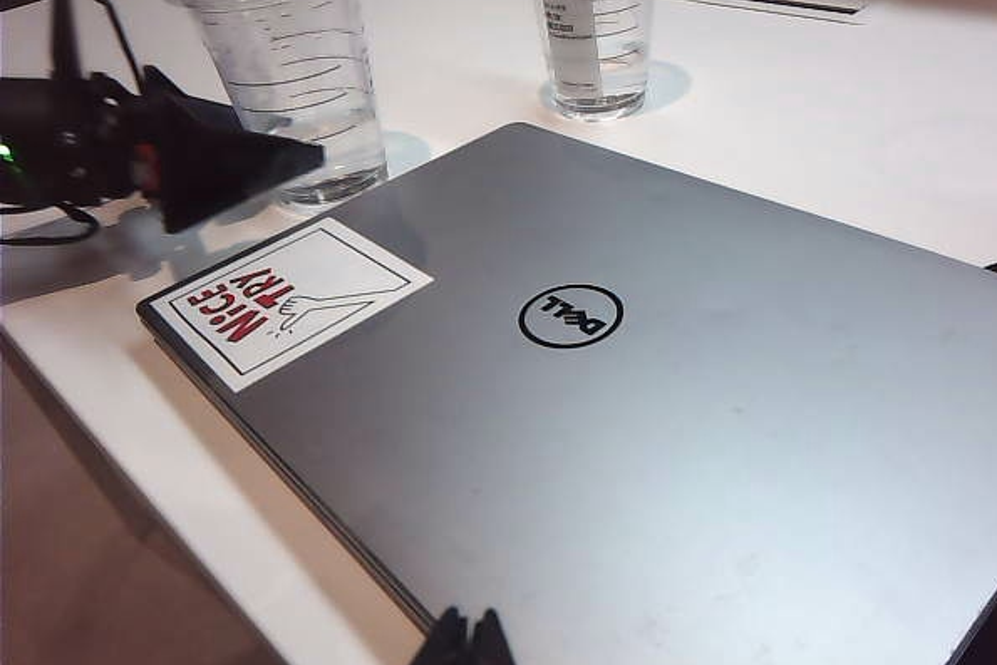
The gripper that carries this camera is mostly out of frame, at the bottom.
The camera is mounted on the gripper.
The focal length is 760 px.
If I wanted my jaws lined up with the laptop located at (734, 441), how far would I slide sideways? (Unit: centimeters)

right by 6.4 centimetres

From the tips of the fingers, how far forward along the approach axis is the laptop? (Unit: centimeters)

12.1 centimetres

